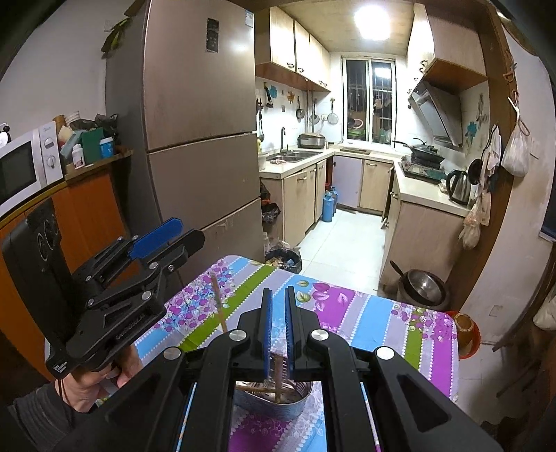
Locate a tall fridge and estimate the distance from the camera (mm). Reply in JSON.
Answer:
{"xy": [198, 104], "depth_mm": 633}

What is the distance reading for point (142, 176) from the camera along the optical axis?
0.641 m

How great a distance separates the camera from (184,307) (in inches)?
20.63

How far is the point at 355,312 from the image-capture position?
494 millimetres

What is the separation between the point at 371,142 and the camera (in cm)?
272.5

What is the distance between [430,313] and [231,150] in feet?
3.070

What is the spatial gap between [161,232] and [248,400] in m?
0.254

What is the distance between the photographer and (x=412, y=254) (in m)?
1.226

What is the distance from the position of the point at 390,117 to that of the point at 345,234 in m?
1.906

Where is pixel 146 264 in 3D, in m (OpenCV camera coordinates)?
(-0.094, 0.020, 0.133)

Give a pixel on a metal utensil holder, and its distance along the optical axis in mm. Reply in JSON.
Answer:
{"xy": [264, 410], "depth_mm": 249}

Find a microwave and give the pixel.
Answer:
(21, 166)

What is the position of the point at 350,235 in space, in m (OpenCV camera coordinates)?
(0.797, -0.011, 2.238)

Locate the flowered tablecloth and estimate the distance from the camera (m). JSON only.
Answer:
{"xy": [348, 313], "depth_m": 0.492}

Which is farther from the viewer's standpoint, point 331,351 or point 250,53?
point 250,53

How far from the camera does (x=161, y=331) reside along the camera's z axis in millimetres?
444

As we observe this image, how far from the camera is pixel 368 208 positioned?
105.15 inches

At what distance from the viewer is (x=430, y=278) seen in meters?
1.142

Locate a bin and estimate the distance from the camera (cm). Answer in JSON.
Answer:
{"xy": [286, 256], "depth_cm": 153.6}

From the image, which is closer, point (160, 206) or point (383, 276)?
point (160, 206)

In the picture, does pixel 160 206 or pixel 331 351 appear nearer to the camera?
pixel 331 351

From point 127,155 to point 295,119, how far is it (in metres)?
2.443

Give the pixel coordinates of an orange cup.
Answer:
[466, 330]
